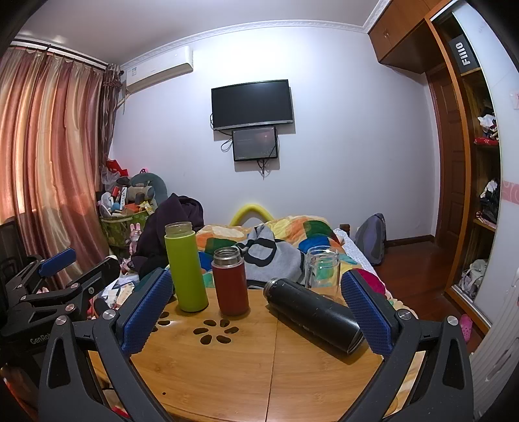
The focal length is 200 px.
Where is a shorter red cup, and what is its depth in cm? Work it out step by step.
Position in the image: (231, 281)
Opposite edges: (214, 284), (246, 280)
Size in pixels = √((246 − 214)² + (284 − 280)²) = 32 px
Real size ≈ 5.9 cm
Distance from the camera = focal length × real size ÷ size in pixels = 200 × 5.9 ÷ 32 = 36.9 cm
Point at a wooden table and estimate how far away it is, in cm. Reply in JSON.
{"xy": [246, 373], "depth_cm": 21.3}
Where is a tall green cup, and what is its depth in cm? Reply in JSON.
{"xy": [185, 267], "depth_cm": 35.4}
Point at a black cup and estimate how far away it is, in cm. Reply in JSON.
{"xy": [313, 315], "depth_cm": 26.7}
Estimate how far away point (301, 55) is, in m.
1.512
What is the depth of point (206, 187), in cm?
193.7
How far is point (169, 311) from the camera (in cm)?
36.4
